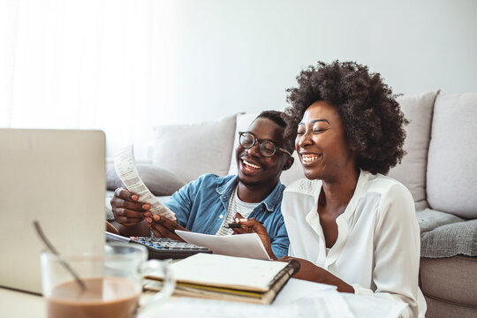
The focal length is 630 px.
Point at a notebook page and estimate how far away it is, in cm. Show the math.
Pixel: (227, 271)
Edge pixels: (171, 268), (278, 272)
Size in pixels = √((278 − 171)² + (272 − 268)²) = 107 px
True size ≈ 15.5 cm
Depth = focal length × true size ÷ size in pixels = 630 × 15.5 ÷ 107 = 91.3 cm
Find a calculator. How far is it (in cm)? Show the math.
Pixel: (161, 246)
Edge pixels: (106, 238), (211, 253)
Size in pixels = √((211 − 106)² + (253 − 238)²) = 106 px
True size ≈ 18.4 cm
Depth = focal length × true size ÷ size in pixels = 630 × 18.4 ÷ 106 = 109.4 cm
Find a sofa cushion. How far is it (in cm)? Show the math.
Pixel: (415, 142)
Edge pixels: (414, 200), (420, 94)
Size in pixels = √((420 − 414)² + (200 − 94)²) = 106 px
True size ≈ 38.2 cm
Depth = focal length × true size ÷ size in pixels = 630 × 38.2 ÷ 106 = 227.0 cm
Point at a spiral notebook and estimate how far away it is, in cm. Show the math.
Pixel: (227, 278)
Edge pixels: (146, 276), (291, 276)
Size in pixels = 291 − 146 = 145 px
True size ≈ 20.4 cm
Depth = focal length × true size ÷ size in pixels = 630 × 20.4 ÷ 145 = 88.6 cm
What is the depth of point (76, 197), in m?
0.832
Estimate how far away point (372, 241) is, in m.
1.291
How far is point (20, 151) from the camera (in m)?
0.857
